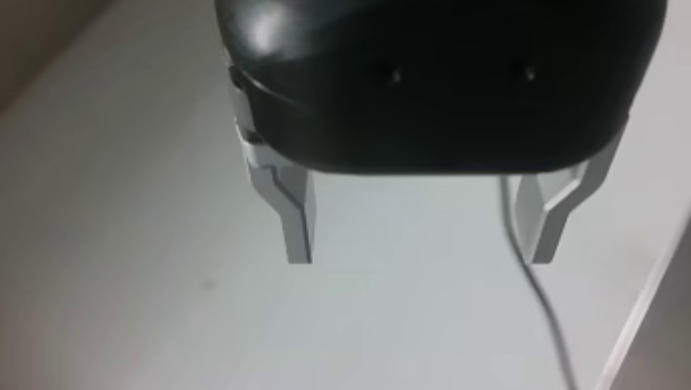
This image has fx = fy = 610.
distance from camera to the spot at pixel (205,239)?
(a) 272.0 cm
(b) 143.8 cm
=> b
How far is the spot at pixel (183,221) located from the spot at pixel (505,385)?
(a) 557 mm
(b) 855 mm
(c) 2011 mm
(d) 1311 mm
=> b
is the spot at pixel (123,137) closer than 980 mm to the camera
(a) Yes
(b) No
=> b
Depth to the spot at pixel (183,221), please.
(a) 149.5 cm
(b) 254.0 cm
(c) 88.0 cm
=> a
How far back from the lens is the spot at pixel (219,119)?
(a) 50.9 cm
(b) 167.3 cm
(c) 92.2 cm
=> b
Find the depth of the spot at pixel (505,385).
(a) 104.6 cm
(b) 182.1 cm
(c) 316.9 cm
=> a
